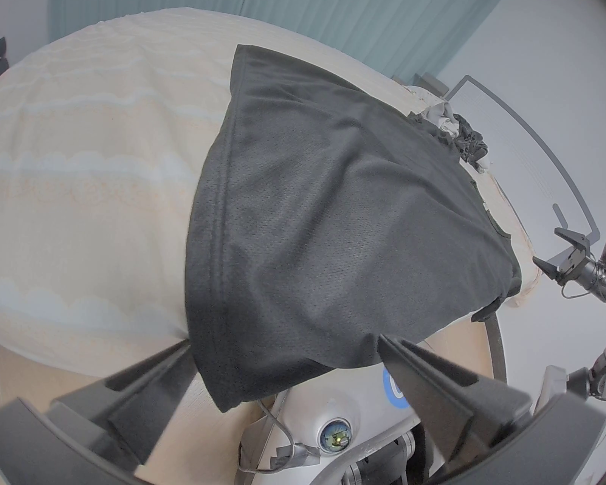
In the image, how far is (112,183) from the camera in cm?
6.9

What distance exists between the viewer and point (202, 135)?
112 millimetres

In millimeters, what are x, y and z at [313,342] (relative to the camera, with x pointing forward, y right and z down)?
(84, 5, 45)

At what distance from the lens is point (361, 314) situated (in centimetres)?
9.8

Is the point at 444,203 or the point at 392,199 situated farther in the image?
the point at 444,203

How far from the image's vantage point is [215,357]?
2.69 inches

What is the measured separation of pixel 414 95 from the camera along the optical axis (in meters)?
1.108

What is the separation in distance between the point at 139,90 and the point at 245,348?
0.666 ft

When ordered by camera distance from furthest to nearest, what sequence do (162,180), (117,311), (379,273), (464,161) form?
(464,161) > (379,273) > (162,180) > (117,311)

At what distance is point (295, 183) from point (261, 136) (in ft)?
0.154

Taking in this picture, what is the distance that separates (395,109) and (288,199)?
0.399m

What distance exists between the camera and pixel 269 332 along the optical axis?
76 mm

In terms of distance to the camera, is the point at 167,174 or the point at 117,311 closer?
the point at 117,311

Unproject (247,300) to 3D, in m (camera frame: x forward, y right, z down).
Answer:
(0.076, -0.022, 0.024)

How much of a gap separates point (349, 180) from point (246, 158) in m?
0.071

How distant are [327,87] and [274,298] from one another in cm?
31.0

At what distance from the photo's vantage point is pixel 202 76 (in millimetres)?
150

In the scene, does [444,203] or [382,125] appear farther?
[382,125]

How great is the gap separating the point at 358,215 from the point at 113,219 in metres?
0.132

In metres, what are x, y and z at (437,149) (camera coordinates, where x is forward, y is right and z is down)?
(0.372, 0.304, -0.208)

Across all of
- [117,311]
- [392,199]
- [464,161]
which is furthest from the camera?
[464,161]

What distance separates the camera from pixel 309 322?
85mm

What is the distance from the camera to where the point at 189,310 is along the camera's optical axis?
6.8cm
